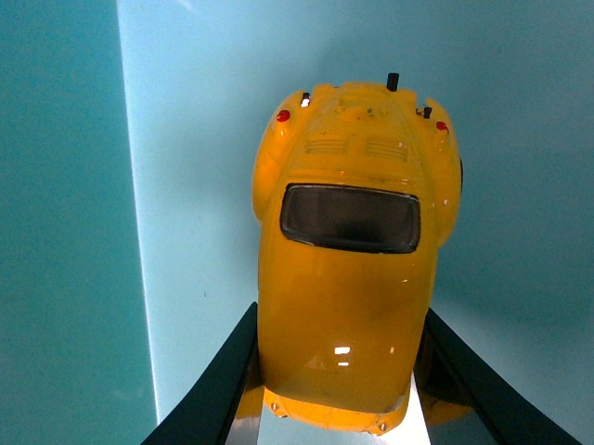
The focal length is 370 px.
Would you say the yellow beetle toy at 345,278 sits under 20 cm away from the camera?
Yes
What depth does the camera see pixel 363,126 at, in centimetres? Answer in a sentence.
The depth of pixel 363,126 is 7.5 cm.
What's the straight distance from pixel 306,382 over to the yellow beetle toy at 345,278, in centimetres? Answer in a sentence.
Measured point to point, pixel 306,382 and the yellow beetle toy at 345,278 are 2.4 cm apart.
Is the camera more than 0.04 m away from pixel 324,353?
Yes
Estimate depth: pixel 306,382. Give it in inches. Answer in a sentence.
Pixel 306,382 sits 3.0 in from the camera.
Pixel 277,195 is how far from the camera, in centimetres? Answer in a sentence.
Relative to the camera, pixel 277,195 sits at a depth of 7.6 cm.
